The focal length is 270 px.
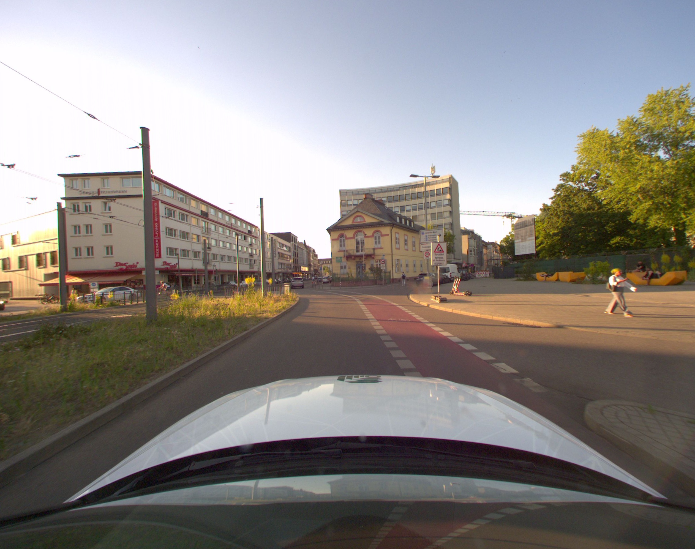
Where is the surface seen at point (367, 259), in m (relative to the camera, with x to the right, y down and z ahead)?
(3.11, -2.24, 40.92)

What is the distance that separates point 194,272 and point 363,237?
27598mm

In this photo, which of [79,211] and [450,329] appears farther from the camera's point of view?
[79,211]

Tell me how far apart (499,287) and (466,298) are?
11174mm

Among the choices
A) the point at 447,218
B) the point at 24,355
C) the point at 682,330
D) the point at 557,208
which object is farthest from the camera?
the point at 447,218

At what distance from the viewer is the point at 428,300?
15421mm

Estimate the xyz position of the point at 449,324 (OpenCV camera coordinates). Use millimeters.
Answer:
(3363, 1625, 8631)

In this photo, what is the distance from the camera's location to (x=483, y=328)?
7.75 m

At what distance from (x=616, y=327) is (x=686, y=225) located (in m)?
43.2

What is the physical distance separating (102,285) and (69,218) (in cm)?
1173

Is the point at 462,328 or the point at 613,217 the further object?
the point at 613,217

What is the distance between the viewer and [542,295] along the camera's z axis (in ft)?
52.3

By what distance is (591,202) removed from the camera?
37509 millimetres

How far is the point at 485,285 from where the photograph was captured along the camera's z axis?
28.9 m

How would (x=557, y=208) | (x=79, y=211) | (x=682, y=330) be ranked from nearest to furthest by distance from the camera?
(x=682, y=330)
(x=79, y=211)
(x=557, y=208)

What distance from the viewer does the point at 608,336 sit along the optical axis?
246 inches

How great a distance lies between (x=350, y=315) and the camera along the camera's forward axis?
11041mm

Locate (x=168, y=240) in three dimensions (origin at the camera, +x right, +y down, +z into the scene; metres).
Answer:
(-25.57, -4.81, 39.14)

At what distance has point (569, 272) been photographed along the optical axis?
2640 centimetres

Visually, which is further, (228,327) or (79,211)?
(79,211)

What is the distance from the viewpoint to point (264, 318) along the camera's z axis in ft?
31.3

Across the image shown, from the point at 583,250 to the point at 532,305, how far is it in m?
42.6

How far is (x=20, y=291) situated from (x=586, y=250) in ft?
277
